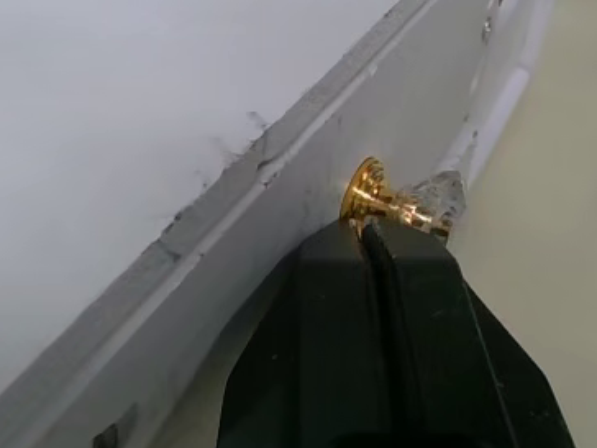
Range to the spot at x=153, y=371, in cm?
6.4 centimeters
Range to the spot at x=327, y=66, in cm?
7.8 centimeters
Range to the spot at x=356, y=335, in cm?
6.8 centimeters
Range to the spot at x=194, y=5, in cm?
9.0 centimeters
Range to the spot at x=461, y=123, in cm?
16.1 centimeters
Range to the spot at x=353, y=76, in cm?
8.2 centimeters
